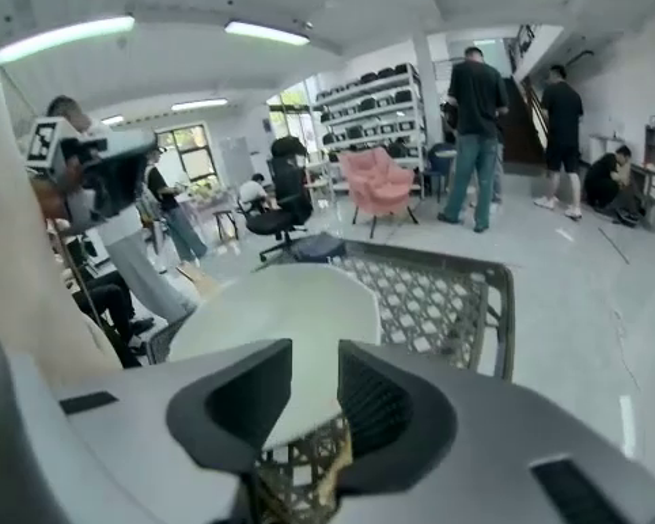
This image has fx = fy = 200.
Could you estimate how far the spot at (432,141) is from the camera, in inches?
Approximately 114.4 inches

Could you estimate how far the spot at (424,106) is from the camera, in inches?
Approximately 103.9 inches

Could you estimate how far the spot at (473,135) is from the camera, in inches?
Approximately 54.6 inches

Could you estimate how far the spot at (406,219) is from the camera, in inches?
Approximately 95.6 inches

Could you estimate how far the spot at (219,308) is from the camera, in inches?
Approximately 14.4 inches

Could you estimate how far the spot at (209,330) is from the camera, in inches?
Approximately 13.4 inches

